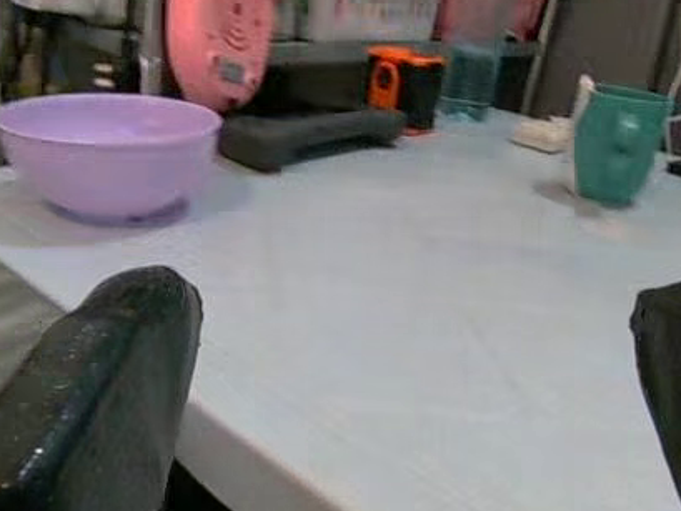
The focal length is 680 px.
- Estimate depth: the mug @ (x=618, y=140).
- About 56.2 centimeters.
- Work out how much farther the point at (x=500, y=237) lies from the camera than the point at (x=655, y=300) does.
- About 41.4 centimeters further away.
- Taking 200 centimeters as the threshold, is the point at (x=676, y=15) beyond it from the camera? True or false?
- False
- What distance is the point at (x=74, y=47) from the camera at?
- Roughly 70.9 centimeters.
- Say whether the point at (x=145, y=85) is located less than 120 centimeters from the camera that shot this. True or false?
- True
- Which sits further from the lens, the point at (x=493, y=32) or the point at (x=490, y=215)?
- The point at (x=493, y=32) is deeper.
